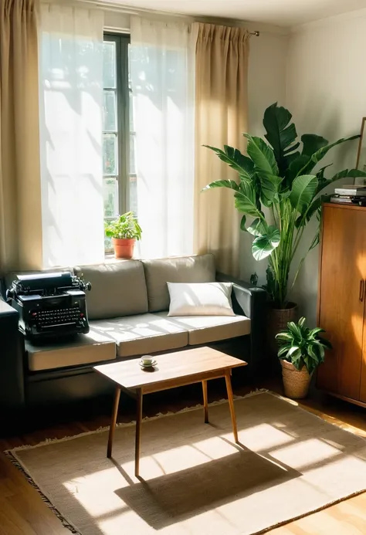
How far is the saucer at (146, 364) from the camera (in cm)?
343.6
